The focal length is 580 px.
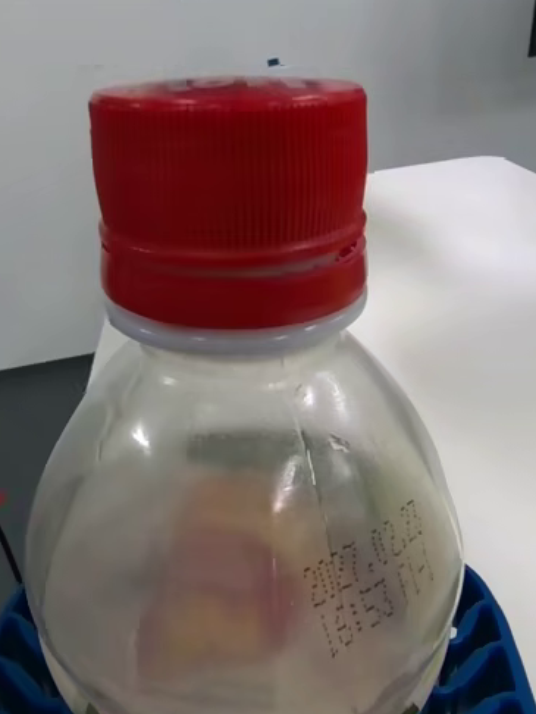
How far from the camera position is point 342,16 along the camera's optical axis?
1579 mm

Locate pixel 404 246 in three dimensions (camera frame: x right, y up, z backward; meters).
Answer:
(0.159, 0.130, -0.680)

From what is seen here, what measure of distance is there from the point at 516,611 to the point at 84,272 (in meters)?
1.771

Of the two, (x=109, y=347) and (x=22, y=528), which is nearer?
(x=109, y=347)

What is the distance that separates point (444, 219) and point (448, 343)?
0.299 meters

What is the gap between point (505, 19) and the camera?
5.433 feet

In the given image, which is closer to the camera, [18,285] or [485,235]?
[485,235]

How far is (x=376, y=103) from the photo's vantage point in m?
1.724

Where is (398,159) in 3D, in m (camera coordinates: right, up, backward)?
(0.413, 0.627, -1.832)

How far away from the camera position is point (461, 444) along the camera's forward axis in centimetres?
38.5

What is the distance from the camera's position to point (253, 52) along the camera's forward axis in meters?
1.593

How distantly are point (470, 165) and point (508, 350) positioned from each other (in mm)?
558

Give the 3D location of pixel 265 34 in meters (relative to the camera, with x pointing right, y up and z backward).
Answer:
(-0.008, 0.889, -1.572)

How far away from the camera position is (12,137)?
1602 mm

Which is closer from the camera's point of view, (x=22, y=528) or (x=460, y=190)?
(x=460, y=190)

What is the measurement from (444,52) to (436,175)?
3.358 ft

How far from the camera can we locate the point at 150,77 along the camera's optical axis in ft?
5.197

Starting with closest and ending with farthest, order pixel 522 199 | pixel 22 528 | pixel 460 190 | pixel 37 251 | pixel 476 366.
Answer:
pixel 476 366
pixel 522 199
pixel 460 190
pixel 22 528
pixel 37 251

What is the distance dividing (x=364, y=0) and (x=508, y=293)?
1.362 m

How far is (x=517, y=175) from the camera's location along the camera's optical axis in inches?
33.57

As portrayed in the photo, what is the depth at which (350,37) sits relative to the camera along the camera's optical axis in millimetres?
1611

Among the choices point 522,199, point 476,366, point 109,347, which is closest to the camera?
point 476,366

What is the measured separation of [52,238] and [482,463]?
167.6cm
